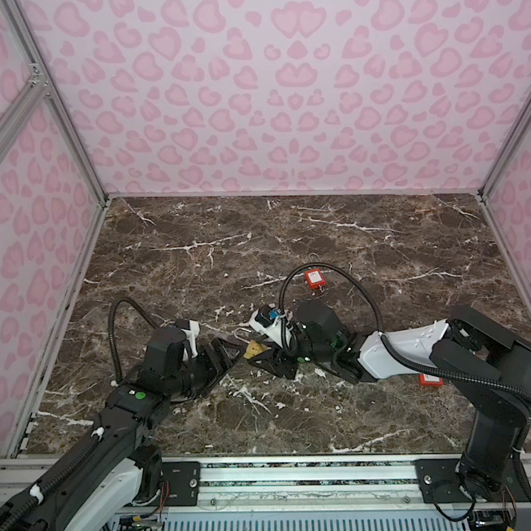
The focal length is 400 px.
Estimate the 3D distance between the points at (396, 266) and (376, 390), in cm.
33.5
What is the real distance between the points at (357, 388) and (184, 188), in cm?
76.2
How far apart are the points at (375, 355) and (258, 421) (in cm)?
32.8
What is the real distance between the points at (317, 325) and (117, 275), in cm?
60.1
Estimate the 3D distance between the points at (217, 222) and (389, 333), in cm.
65.1
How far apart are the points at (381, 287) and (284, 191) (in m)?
0.43
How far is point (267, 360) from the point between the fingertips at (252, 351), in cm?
8.5
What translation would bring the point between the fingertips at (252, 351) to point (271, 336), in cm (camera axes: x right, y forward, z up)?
3.9, -8.3, 5.4
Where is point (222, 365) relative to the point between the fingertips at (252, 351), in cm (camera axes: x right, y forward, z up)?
-5.1, -10.7, 0.7
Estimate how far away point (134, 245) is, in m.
1.11
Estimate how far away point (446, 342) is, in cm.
50.8
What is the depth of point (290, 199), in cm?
122.1
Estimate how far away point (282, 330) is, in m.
0.75
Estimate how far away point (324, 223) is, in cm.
116.0
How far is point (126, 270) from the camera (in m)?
1.06
